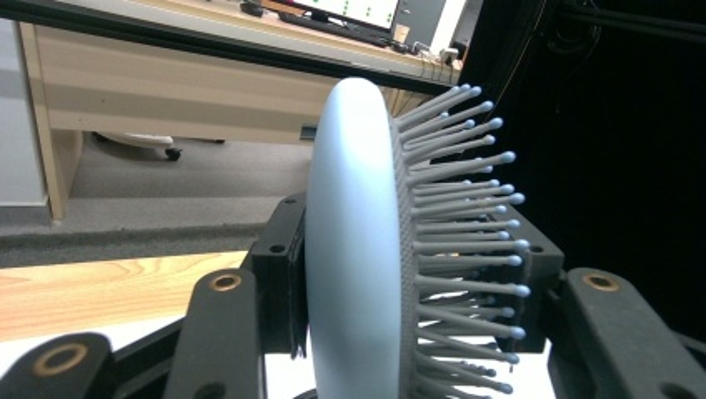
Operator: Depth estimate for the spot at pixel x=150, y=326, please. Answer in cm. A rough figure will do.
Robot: 27 centimeters.
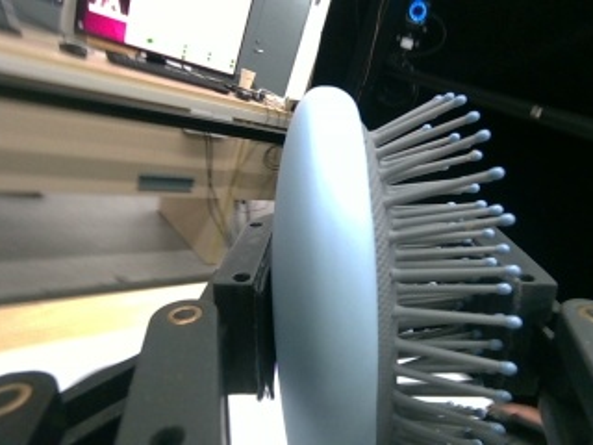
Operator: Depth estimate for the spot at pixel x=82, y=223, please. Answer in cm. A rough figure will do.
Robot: 185 centimeters.
